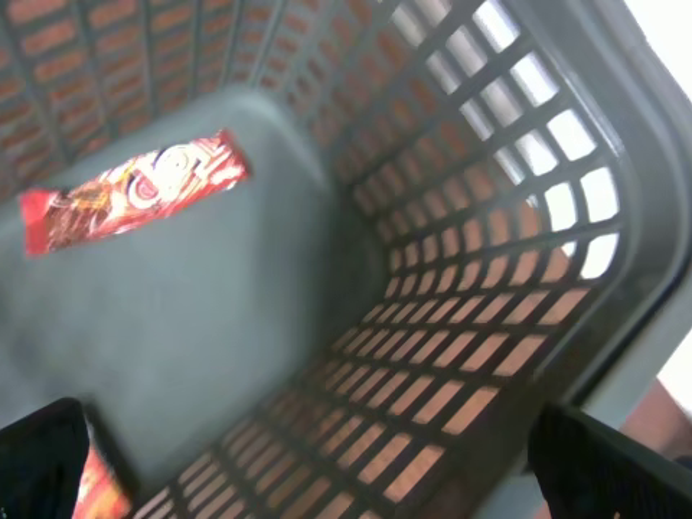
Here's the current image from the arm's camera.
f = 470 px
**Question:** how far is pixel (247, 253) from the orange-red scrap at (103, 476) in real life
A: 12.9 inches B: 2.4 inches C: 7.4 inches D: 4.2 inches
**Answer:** C

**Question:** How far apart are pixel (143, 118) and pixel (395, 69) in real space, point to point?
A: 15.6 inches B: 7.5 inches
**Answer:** B

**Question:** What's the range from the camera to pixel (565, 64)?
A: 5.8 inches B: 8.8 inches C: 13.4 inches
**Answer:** B

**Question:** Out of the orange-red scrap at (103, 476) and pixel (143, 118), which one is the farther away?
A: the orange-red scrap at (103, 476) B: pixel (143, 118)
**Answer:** B

